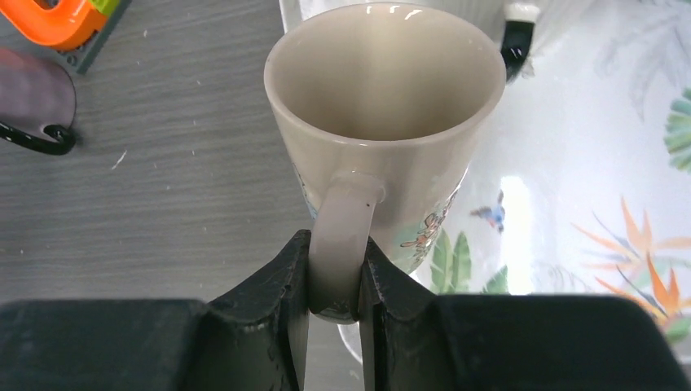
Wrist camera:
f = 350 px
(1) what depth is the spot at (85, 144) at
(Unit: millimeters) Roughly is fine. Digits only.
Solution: 347
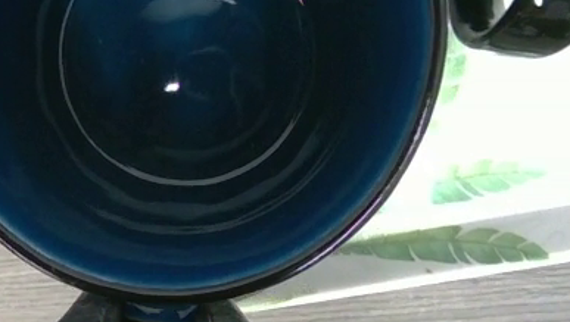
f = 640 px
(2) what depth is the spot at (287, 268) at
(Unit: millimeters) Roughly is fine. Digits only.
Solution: 110
